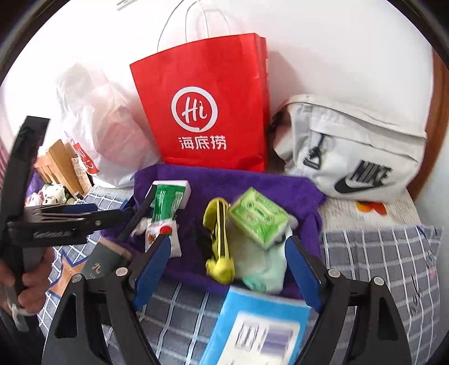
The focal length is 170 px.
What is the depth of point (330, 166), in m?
0.256
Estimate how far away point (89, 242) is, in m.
0.280
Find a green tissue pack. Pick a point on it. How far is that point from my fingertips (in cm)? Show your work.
Where the fingertips would meet: pixel (229, 238), depth ≈ 12.9 cm
Green tissue pack: pixel (259, 217), depth ≈ 21.6 cm
Forward = object depth - fingertip depth = 21.6 - 12.9 = 8.7 cm
Right of the fingertips ≈ 3.9 cm
Down from the fingertips ≈ -0.3 cm
Total distance = √(forward² + right² + down²) = √(8.7² + 3.9² + (-0.3)²) = 9.5 cm
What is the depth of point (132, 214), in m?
0.293
